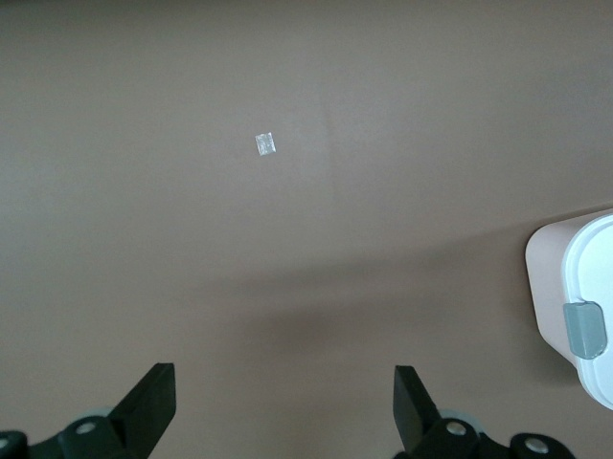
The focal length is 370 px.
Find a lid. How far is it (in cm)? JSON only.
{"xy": [588, 257], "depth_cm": 40.3}
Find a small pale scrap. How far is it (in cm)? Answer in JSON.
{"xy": [264, 141], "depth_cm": 53.8}
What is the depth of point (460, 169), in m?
0.54
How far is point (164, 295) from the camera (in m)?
0.57
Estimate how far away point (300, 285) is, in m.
0.57
